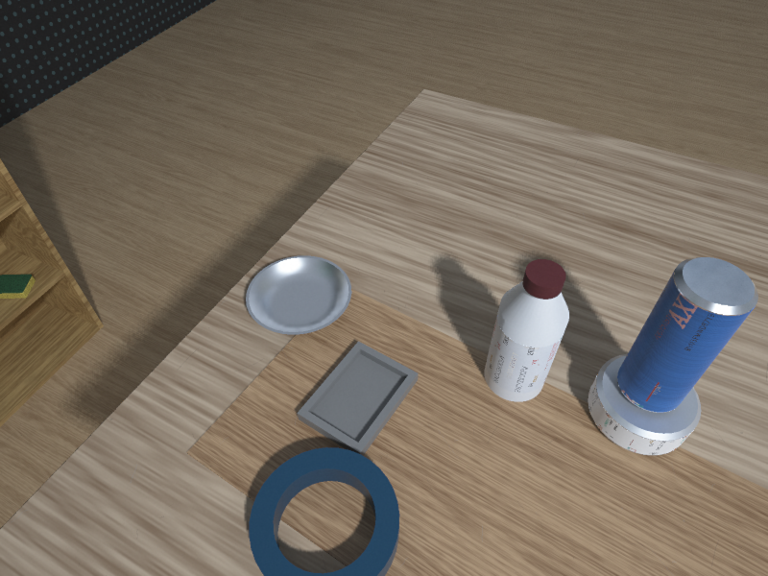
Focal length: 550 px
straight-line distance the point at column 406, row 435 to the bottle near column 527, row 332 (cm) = 14
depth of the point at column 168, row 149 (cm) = 231
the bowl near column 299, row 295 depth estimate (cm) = 58
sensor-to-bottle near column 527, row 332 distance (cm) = 43
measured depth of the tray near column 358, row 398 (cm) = 50
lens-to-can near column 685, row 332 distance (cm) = 38
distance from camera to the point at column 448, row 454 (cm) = 47
